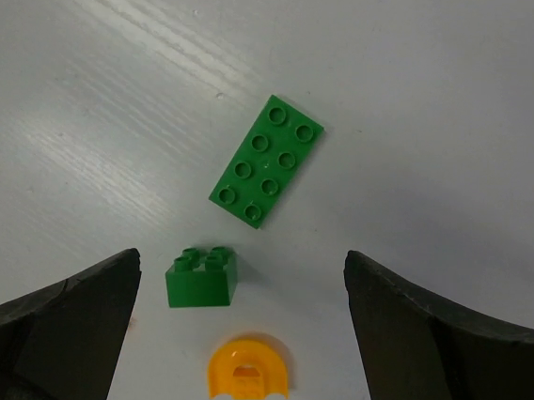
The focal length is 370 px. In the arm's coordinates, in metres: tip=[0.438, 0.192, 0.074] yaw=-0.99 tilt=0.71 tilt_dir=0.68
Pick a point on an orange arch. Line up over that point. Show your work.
Orange arch: pixel (248, 369)
Where the gripper would land: (252, 231)
Gap right in the image ≈ -0.003 m
Gap up in the image ≈ -0.087 m
Image right, in the arm's axes = (cos(yaw), sin(yaw)) = (cos(-0.99), sin(-0.99)) = (0.549, -0.836)
Image up, in the arm's axes = (-sin(yaw), cos(yaw)) = (0.836, 0.549)
Move = gap right * image right + gap up * image up = -0.003 * (0.549, -0.836) + (-0.087) * (0.836, 0.549) = (-0.074, -0.045) m
Goal = tip + move = (0.438, 0.192) + (-0.074, -0.045) = (0.364, 0.147) m
Distance to move = sqrt((-0.074)^2 + (-0.045)^2) = 0.087 m
Lined up before moving (within 0.02 m)? 0.087 >= 0.02, so no
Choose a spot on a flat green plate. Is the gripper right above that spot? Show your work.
Flat green plate: pixel (267, 162)
Where the gripper would land: (252, 231)
Gap right in the image ≈ 0.008 m
Gap up in the image ≈ 0.036 m
Image right, in the arm's axes = (cos(yaw), sin(yaw)) = (cos(-0.99), sin(-0.99)) = (0.549, -0.836)
Image up, in the arm's axes = (-sin(yaw), cos(yaw)) = (0.836, 0.549)
Move = gap right * image right + gap up * image up = 0.008 * (0.549, -0.836) + 0.036 * (0.836, 0.549) = (0.034, 0.013) m
Goal = tip + move = (0.438, 0.192) + (0.034, 0.013) = (0.472, 0.205) m
Distance to move = sqrt(0.034^2 + 0.013^2) = 0.036 m
Lined up (within 0.02 m)? 0.036 >= 0.02, so no
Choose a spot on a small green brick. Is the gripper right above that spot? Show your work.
Small green brick: pixel (201, 278)
Where the gripper would land: (252, 231)
Gap right in the image ≈ -0.023 m
Gap up in the image ≈ -0.019 m
Image right, in the arm's axes = (cos(yaw), sin(yaw)) = (cos(-0.99), sin(-0.99)) = (0.549, -0.836)
Image up, in the arm's axes = (-sin(yaw), cos(yaw)) = (0.836, 0.549)
Move = gap right * image right + gap up * image up = -0.023 * (0.549, -0.836) + (-0.019) * (0.836, 0.549) = (-0.029, 0.009) m
Goal = tip + move = (0.438, 0.192) + (-0.029, 0.009) = (0.409, 0.201) m
Distance to move = sqrt((-0.029)^2 + 0.009^2) = 0.030 m
Lined up (within 0.02 m)? 0.030 >= 0.02, so no
